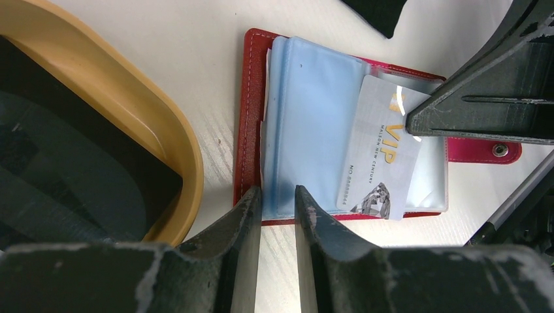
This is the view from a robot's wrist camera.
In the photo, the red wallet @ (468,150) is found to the right of the gripper.
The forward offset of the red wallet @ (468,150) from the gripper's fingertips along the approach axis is 6.6 cm.
